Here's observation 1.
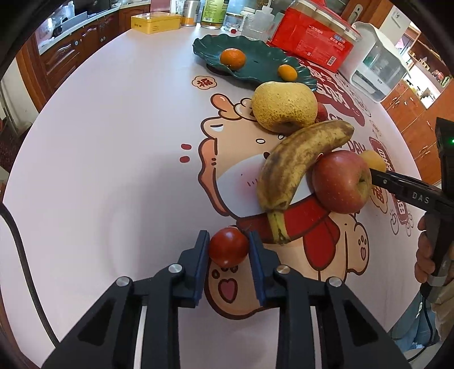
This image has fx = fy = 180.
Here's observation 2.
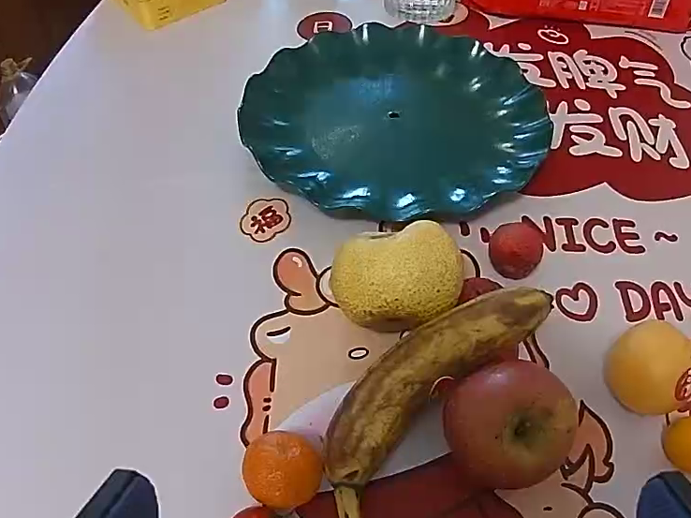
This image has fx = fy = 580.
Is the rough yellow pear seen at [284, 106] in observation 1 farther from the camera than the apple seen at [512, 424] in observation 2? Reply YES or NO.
NO
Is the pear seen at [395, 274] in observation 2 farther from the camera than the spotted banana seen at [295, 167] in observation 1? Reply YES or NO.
YES
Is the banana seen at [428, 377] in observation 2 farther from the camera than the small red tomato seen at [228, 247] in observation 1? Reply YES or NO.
YES
